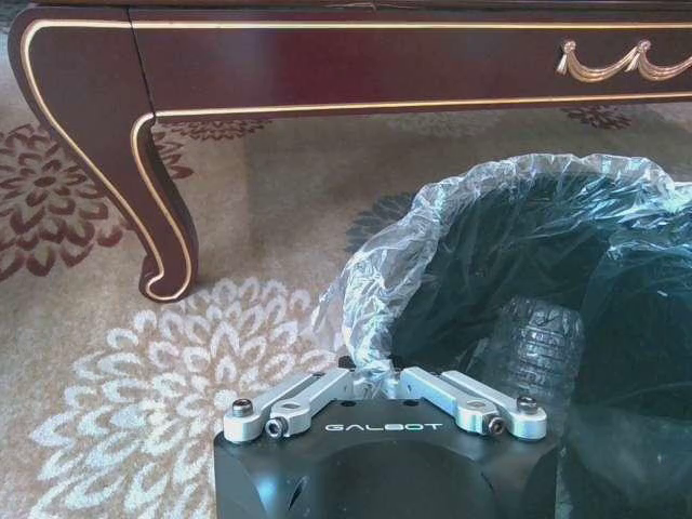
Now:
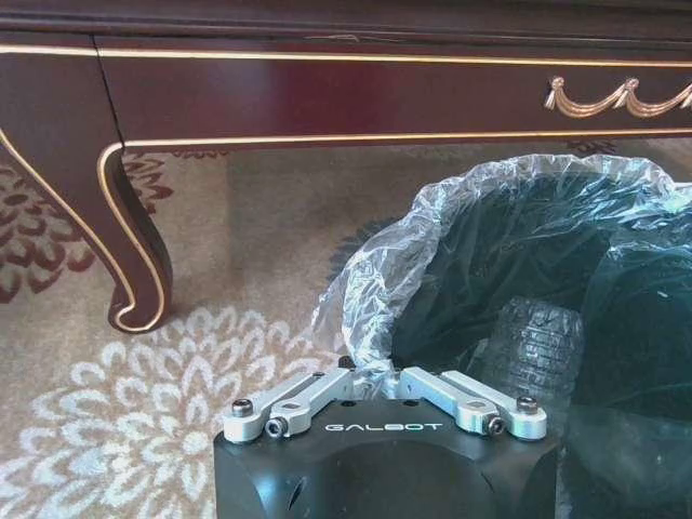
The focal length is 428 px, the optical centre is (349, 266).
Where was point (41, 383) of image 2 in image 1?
[80, 347]
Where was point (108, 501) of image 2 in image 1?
[148, 450]
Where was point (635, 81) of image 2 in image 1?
[646, 44]
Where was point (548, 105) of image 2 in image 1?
[560, 70]
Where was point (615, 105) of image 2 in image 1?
[627, 68]
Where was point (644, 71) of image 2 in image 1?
[656, 34]
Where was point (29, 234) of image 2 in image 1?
[60, 213]
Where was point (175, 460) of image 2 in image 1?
[207, 415]
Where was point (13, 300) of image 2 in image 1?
[49, 273]
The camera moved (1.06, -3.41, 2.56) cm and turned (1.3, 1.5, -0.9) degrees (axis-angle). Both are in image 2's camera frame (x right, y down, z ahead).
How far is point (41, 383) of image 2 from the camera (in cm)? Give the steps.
In image 1: (80, 347)
Lens distortion: small
Corrected for the turn = (80, 347) rotated by (-1.3, -1.5, 0.9) degrees = (61, 354)
Disparity in y = 354 - 383 = -29 px
Pixels from centre = 354 - 266 = 88 px
Depth = (focal length * move down - pixels from centre * move ahead) / disparity = (428 * (-3.41) - 88 * 2.56) / (-29) = (-1459.48 - 225.28) / (-29) = -1684.76 / (-29) = 58.1 cm
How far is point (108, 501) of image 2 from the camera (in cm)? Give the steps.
In image 1: (148, 450)
Lens distortion: small
Corrected for the turn = (148, 450) rotated by (-1.3, -1.5, 0.9) degrees = (129, 461)
Disparity in y = 461 - 501 = -40 px
Pixels from centre = 461 - 266 = 195 px
Depth = (focal length * move down - pixels from centre * move ahead) / disparity = (428 * (-3.41) - 195 * 2.56) / (-40) = (-1459.48 - 499.2) / (-40) = -1958.68 / (-40) = 49.0 cm
